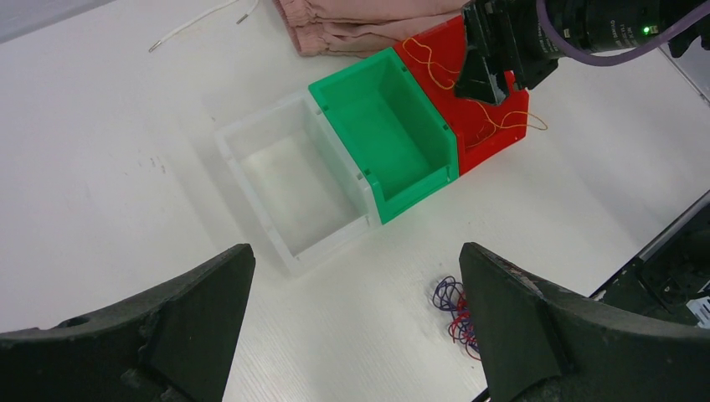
the white bin located at <304, 184> physical width = 5 in
real length of the white bin located at <304, 184> = 7 in
camera-to-white bin located at <304, 184> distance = 18 in
